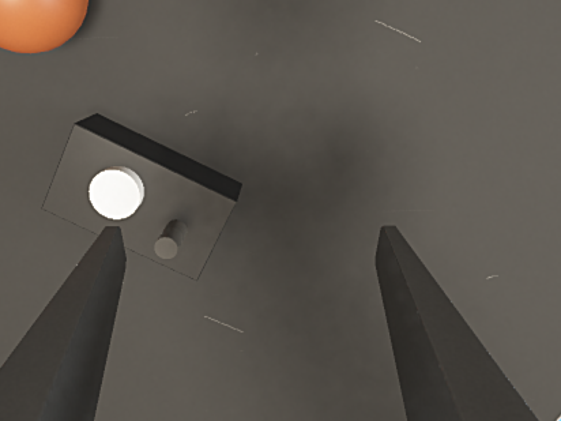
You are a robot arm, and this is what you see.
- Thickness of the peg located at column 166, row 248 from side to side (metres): 0.01
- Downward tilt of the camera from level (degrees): 71
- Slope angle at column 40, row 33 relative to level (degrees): 56
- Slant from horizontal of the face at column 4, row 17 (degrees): 27
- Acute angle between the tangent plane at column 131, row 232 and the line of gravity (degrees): 90
